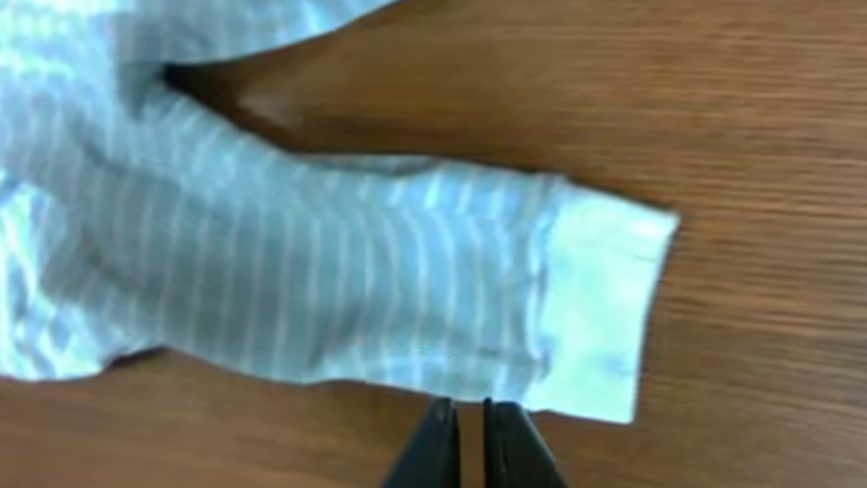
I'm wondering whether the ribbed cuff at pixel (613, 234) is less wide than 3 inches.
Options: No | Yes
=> Yes
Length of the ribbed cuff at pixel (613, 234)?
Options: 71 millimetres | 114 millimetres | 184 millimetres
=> 71 millimetres
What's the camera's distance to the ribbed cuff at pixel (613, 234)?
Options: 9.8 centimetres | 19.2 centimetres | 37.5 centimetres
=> 19.2 centimetres
